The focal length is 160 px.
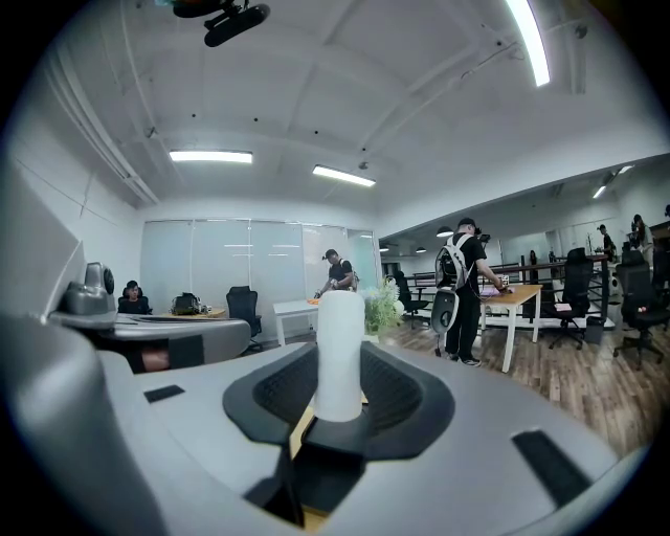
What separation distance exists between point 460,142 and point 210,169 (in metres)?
4.751

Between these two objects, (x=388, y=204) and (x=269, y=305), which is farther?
(x=388, y=204)

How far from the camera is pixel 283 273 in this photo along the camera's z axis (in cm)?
294.6

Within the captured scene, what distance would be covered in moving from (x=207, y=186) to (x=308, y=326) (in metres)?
3.399

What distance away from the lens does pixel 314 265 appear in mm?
3283

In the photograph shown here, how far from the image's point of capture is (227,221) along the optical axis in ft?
8.318

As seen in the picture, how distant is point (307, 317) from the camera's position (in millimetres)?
3028

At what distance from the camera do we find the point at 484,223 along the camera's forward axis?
3.803 m

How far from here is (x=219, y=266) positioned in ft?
7.869

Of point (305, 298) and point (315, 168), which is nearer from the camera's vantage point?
point (315, 168)

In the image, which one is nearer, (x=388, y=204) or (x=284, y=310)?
(x=284, y=310)

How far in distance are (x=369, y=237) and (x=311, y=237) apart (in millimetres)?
1638

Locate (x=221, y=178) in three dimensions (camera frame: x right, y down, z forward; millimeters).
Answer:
(-2334, -1749, 2481)

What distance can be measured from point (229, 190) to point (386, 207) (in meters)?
3.644

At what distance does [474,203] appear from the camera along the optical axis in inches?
81.52

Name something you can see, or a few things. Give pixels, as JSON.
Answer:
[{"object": "white cylinder", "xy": [340, 351]}]

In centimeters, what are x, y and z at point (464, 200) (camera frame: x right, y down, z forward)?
(216.7, -115.4, 222.8)

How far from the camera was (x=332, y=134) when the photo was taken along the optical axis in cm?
233.9
